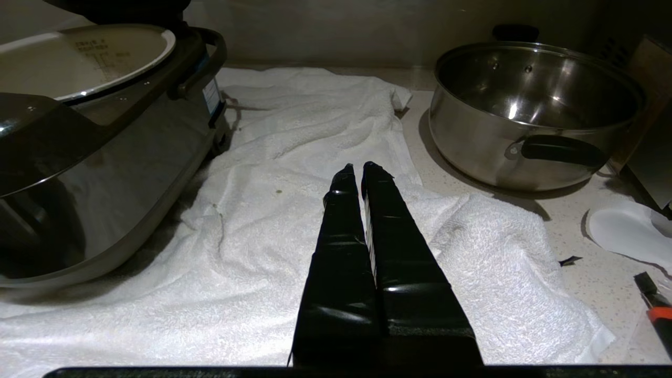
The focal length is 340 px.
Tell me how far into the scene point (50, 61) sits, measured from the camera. roughly 17.3 inches
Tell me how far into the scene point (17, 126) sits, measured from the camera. roughly 8.9 inches
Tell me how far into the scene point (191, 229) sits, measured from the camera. roughly 15.6 inches
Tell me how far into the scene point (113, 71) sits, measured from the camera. roughly 19.0 inches
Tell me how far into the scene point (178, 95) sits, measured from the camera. roughly 14.3 inches
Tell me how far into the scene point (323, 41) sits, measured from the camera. roughly 25.5 inches
